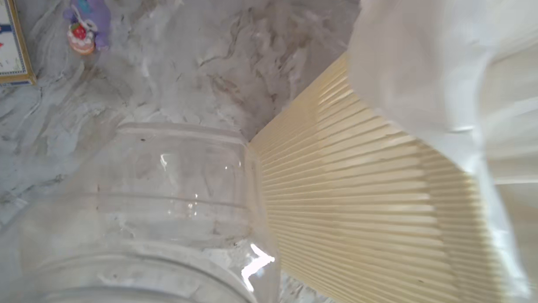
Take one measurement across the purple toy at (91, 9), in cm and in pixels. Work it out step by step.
Actual size ≈ 4.9 cm
Opposite edges: (63, 11), (109, 9)
Size in pixels = √((109 − 63)² + (11 − 9)²) = 46 px
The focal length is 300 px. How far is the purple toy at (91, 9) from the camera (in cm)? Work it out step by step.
Depth = focal length × actual size / size in pixels = 300 × 4.9 / 46 = 32.0 cm
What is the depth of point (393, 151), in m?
0.15
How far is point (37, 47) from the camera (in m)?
0.32
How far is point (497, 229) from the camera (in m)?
0.12
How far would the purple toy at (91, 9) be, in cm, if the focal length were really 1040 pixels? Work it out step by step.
Depth = focal length × actual size / size in pixels = 1040 × 4.9 / 46 = 110.8 cm
